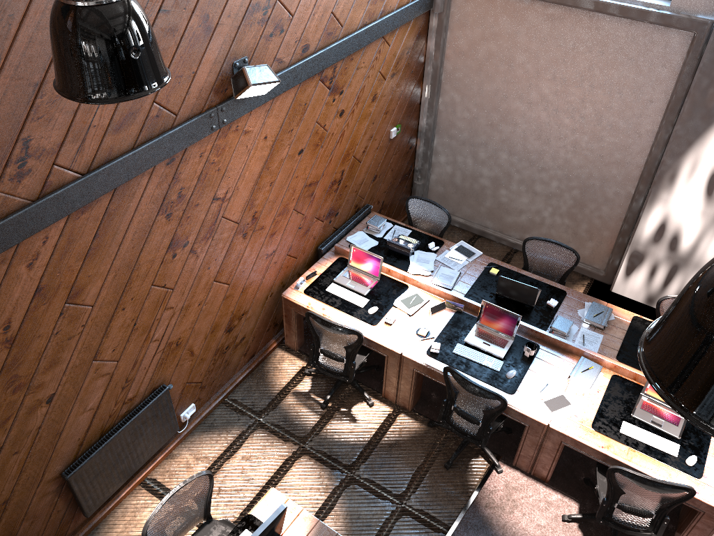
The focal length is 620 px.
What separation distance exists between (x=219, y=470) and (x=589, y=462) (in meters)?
3.32

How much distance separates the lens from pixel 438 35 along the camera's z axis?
693 centimetres

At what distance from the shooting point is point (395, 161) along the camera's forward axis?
7.50 m

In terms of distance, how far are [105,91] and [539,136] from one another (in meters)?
5.62

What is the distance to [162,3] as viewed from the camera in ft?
12.3

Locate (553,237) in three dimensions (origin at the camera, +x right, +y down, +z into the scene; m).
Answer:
(2.42, -0.37, 7.61)

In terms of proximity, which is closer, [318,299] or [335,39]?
[335,39]

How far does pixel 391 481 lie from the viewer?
5408 mm

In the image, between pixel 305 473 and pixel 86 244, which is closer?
pixel 86 244

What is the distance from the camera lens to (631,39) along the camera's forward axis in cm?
594

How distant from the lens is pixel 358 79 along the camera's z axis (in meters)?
6.03

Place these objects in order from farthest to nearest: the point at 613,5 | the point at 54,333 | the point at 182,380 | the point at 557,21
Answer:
the point at 557,21, the point at 613,5, the point at 182,380, the point at 54,333

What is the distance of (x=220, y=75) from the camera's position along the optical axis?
4.40 meters

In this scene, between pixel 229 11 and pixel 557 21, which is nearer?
pixel 229 11

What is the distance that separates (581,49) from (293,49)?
3068 millimetres

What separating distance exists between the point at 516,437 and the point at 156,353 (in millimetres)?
3323

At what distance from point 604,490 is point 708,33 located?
4064 mm

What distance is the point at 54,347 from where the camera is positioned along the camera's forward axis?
13.2 ft

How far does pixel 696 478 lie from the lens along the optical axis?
4681 mm

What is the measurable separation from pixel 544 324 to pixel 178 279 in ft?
11.1

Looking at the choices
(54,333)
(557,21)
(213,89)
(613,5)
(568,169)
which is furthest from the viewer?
(568,169)

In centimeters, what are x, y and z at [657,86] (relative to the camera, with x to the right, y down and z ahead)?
(293, -177, 603)

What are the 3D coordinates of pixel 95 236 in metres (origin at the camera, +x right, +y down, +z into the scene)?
(-1.68, -0.20, 3.98)
